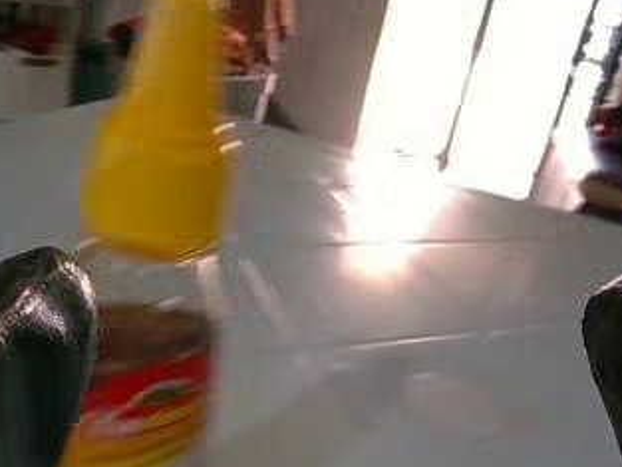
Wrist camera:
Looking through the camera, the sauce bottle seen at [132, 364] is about 0.175 m away.
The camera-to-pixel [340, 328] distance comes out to 0.398 m.
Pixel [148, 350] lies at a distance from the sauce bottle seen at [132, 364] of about 0.005 m.
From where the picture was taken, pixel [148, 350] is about 0.176 m away.
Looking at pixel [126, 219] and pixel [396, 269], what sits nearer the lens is pixel [126, 219].
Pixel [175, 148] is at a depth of 0.168 m.
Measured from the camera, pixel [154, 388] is 0.179 m away.
